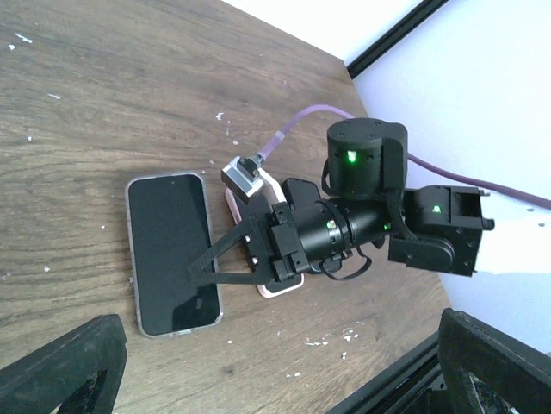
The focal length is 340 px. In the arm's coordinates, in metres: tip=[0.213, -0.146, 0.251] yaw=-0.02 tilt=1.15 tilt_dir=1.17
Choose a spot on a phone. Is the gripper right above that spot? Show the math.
Phone: pixel (167, 206)
Spot straight below the gripper: (76, 392)
Gap right in the picture: about 0.028 m
Gap up in the picture: about 0.164 m
Picture right, in the arm's axes = (cos(yaw), sin(yaw)) = (cos(-0.02), sin(-0.02)) = (1.000, -0.020)
Picture up, in the arm's axes = (-sin(yaw), cos(yaw)) = (0.020, 1.000)
Move = gap right * picture right + gap up * picture up = 0.028 * (1.000, -0.020) + 0.164 * (0.020, 1.000) = (0.031, 0.163) m
Target = tip + move = (0.213, -0.146) + (0.031, 0.163) = (0.244, 0.017) m
Distance to move = sqrt(0.031^2 + 0.163^2) = 0.166 m
Lined up (within 0.02 m)? 0.166 >= 0.02, so no
